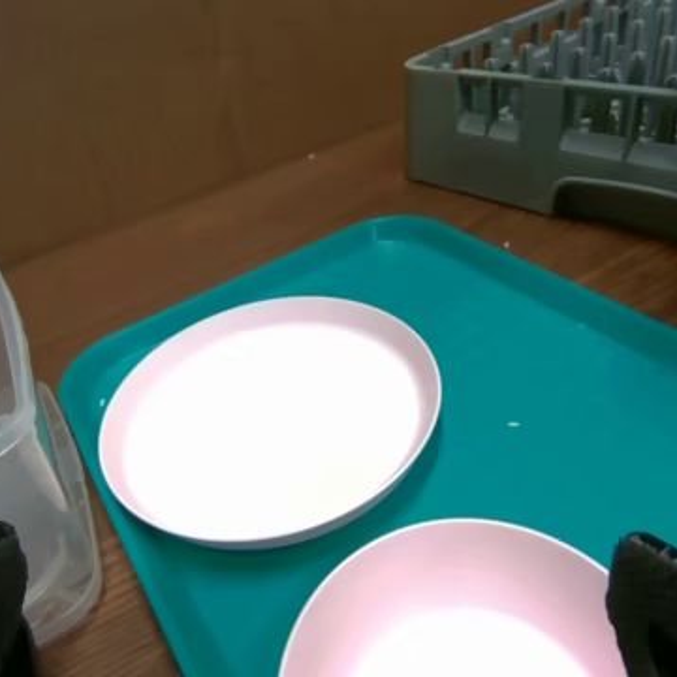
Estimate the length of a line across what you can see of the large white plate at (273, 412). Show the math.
True size ≈ 18.3 cm
Edge pixels: (101, 465), (439, 381)
Apparent size = √((439 - 101)² + (465 - 381)²) = 348 px
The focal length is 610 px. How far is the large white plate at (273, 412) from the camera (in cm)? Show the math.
Distance from the camera = focal length · true size / apparent size = 610 · 18.3 / 348 = 32.1 cm
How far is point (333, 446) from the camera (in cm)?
32.0
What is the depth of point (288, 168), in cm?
66.6
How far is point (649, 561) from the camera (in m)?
0.085
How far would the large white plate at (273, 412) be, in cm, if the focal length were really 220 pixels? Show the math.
Distance from the camera = focal length · true size / apparent size = 220 · 18.3 / 348 = 11.6 cm
